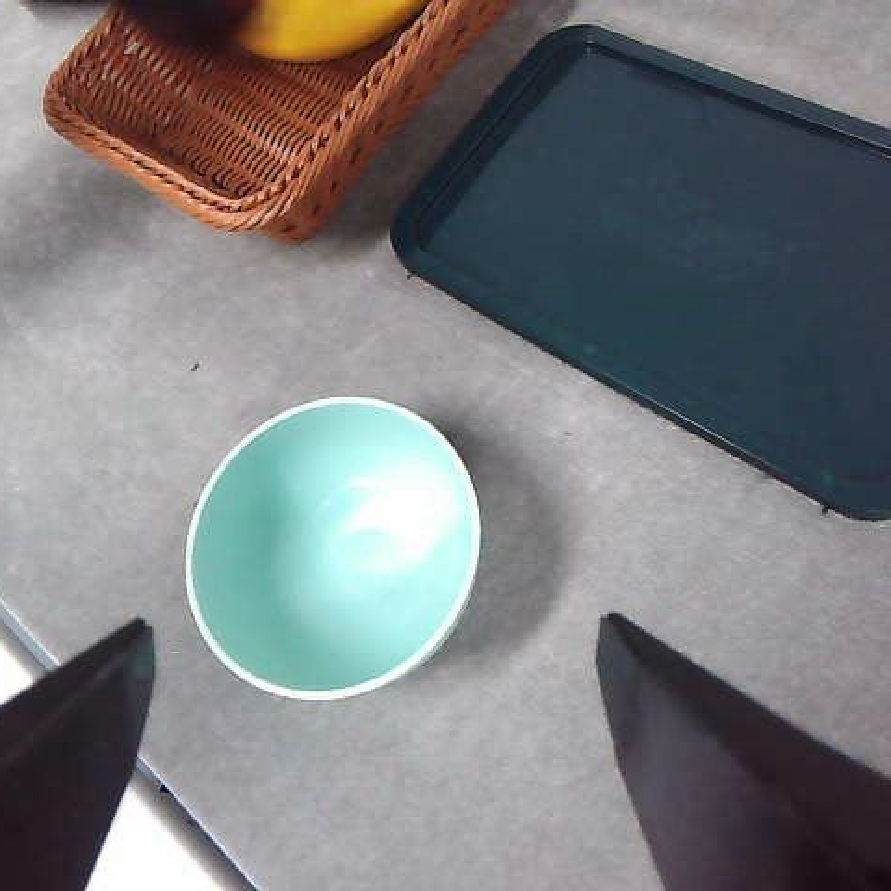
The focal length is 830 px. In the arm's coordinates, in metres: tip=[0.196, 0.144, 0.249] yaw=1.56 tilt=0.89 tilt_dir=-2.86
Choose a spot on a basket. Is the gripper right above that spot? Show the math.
Basket: at (245, 140)
Spot straight below the gripper: (570, 784)
Gap right in the image ≈ -0.149 m
Gap up in the image ≈ 0.343 m
Image right, in the arm's axes = (cos(yaw), sin(yaw)) = (cos(1.56), sin(1.56)) = (0.011, 1.000)
Image up, in the arm's axes = (-sin(yaw), cos(yaw)) = (-1.000, 0.011)
Move = gap right * image right + gap up * image up = -0.149 * (0.011, 1.000) + 0.343 * (-1.000, 0.011) = (-0.345, -0.145) m
New position = tip + move = (0.196, 0.144) + (-0.345, -0.145) = (-0.149, -0.001) m
Distance to move = sqrt((-0.345)^2 + (-0.145)^2) = 0.374 m
Lined up (within 0.02 m)? 0.374 >= 0.02, so no
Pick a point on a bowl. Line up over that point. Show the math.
Bowl: at (333, 542)
Spot straight below the gripper: (570, 784)
Gap right in the image ≈ -0.094 m
Gap up in the image ≈ 0.101 m
Image right, in the arm's axes = (cos(yaw), sin(yaw)) = (cos(1.56), sin(1.56)) = (0.011, 1.000)
Image up, in the arm's axes = (-sin(yaw), cos(yaw)) = (-1.000, 0.011)
Move = gap right * image right + gap up * image up = -0.094 * (0.011, 1.000) + 0.101 * (-1.000, 0.011) = (-0.102, -0.093) m
New position = tip + move = (0.196, 0.144) + (-0.102, -0.093) = (0.094, 0.051) m
Distance to move = sqrt((-0.102)^2 + (-0.093)^2) = 0.138 m
Lined up before the move (within 0.02 m)? 0.138 >= 0.02, so no
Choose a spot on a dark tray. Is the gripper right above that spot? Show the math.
Dark tray: at (724, 245)
Spot straight below the gripper: (570, 784)
Gap right in the image ≈ 0.090 m
Gap up in the image ≈ 0.221 m
Image right, in the arm's axes = (cos(yaw), sin(yaw)) = (cos(1.56), sin(1.56)) = (0.011, 1.000)
Image up, in the arm's axes = (-sin(yaw), cos(yaw)) = (-1.000, 0.011)
Move = gap right * image right + gap up * image up = 0.090 * (0.011, 1.000) + 0.221 * (-1.000, 0.011) = (-0.220, 0.092) m
New position = tip + move = (0.196, 0.144) + (-0.220, 0.092) = (-0.024, 0.236) m
Distance to move = sqrt((-0.220)^2 + 0.092^2) = 0.238 m
Lined up (within 0.02 m)? 0.238 >= 0.02, so no
